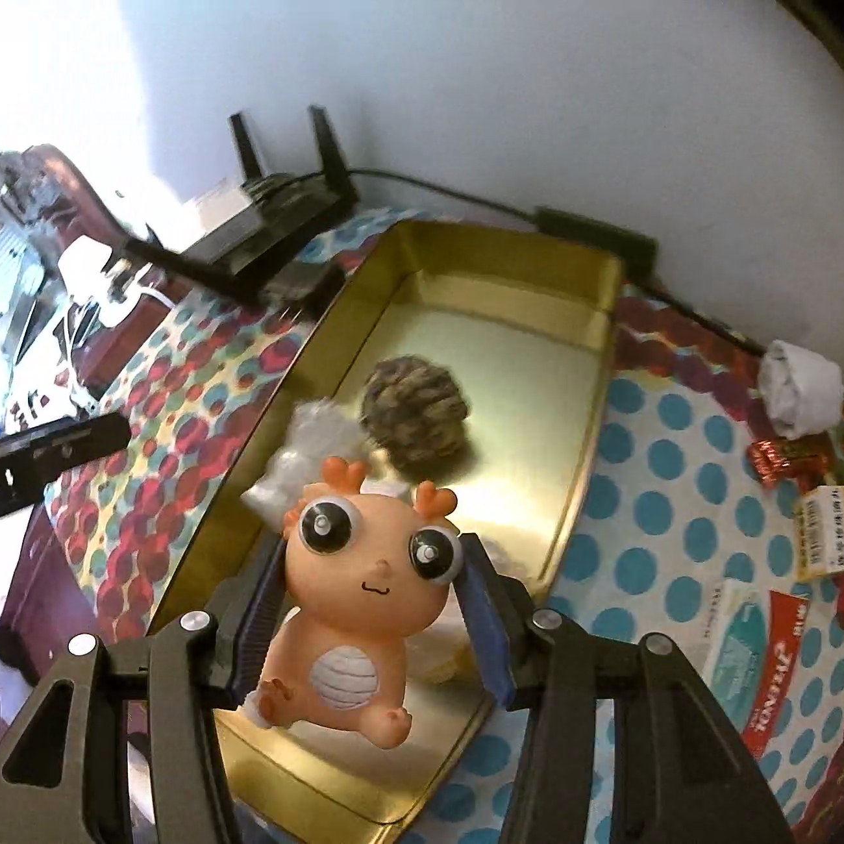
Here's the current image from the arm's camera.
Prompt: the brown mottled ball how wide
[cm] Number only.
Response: 4.9

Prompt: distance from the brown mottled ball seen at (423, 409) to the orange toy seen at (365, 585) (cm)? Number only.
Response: 9.5

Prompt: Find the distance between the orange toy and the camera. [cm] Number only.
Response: 9.8

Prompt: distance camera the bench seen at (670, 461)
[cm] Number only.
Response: 17.4

